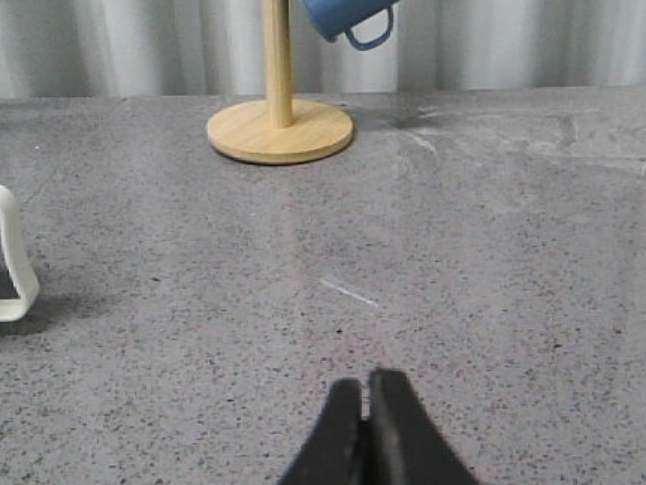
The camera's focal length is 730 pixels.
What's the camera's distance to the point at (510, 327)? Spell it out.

Thirty-nine centimetres.

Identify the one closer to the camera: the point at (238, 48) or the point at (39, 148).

The point at (39, 148).

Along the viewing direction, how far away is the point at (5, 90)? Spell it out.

Seventy-seven centimetres.

